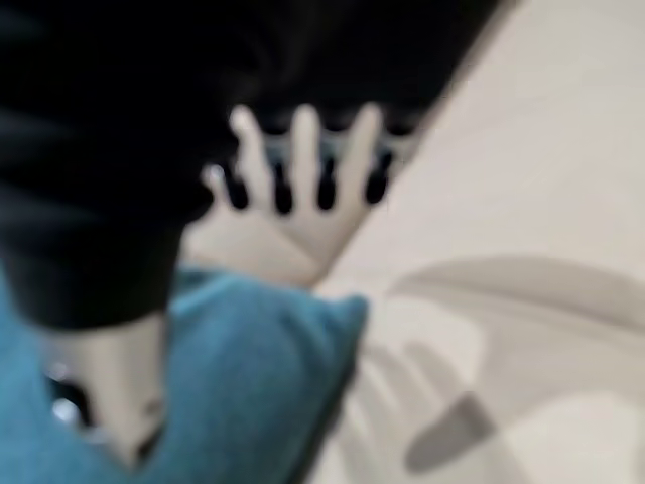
So how far away from us is point 599,314 in this picture? Answer in a sentence.
It's 12.4cm away.
So how far away from us is point 67,342 in this picture? Answer in a sentence.
It's 6.0cm away.
So how far away from us is point 590,419 in this picture? Answer in a sentence.
It's 10.4cm away.
So how far away from us is point 421,430 in this picture? Answer in a sentence.
It's 14.3cm away.
